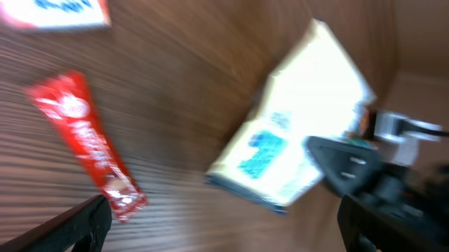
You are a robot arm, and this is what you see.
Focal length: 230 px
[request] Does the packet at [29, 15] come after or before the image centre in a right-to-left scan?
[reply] After
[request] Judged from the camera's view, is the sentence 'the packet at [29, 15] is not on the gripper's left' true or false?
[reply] False
